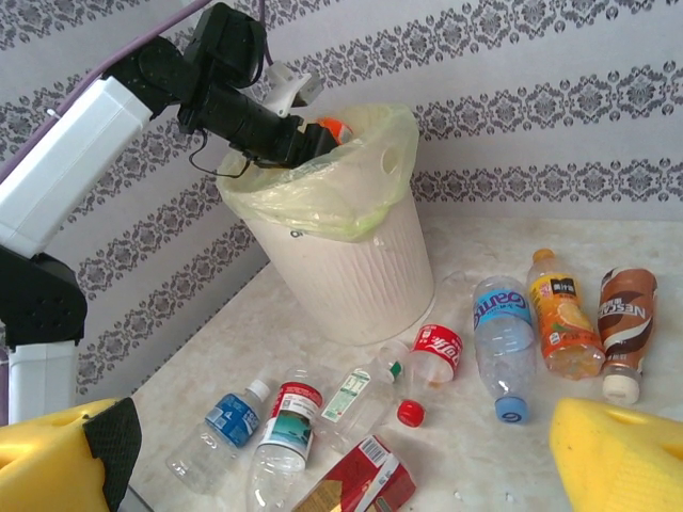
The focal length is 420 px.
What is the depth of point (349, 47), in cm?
75.4
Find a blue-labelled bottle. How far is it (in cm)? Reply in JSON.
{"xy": [504, 331], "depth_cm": 50.0}
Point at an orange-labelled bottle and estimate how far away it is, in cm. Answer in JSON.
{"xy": [570, 341], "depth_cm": 45.7}
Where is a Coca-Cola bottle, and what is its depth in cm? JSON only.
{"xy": [432, 360], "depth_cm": 52.4}
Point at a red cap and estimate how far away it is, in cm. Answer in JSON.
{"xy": [411, 413], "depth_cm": 48.3}
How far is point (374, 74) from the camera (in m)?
0.759
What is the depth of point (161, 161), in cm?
85.3
